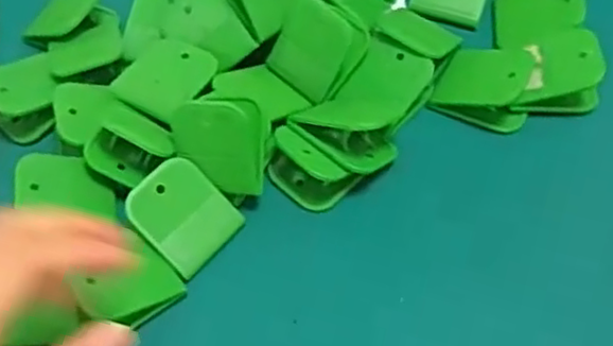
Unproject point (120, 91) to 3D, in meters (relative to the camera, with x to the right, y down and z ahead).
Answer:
(-0.111, -0.048, 0.419)

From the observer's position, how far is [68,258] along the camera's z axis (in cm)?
26.1

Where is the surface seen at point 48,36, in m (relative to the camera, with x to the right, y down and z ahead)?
(-0.171, -0.090, 0.463)

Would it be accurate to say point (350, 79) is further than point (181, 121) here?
Yes

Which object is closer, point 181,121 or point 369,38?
point 181,121

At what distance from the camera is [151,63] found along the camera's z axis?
0.429m

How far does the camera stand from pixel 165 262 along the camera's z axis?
379 millimetres

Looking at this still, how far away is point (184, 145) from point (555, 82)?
22.1cm

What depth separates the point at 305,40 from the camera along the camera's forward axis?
43.1 centimetres

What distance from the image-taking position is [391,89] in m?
0.432

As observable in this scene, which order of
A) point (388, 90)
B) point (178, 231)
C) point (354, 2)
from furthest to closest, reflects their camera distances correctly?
point (354, 2) → point (388, 90) → point (178, 231)

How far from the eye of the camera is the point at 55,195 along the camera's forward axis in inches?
15.58

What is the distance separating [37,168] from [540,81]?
0.975 feet

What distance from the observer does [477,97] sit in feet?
1.433

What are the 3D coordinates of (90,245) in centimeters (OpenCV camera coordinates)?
(-8.3, 2.8, 27.2)

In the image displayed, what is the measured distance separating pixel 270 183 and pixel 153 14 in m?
0.140

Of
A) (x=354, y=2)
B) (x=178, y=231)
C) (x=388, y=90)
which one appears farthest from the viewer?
(x=354, y=2)

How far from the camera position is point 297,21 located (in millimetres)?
434

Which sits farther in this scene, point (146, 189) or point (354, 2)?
point (354, 2)

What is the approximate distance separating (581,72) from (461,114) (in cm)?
7.1

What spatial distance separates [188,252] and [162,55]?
0.412ft

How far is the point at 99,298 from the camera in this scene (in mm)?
349

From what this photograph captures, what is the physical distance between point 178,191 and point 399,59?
0.155 metres
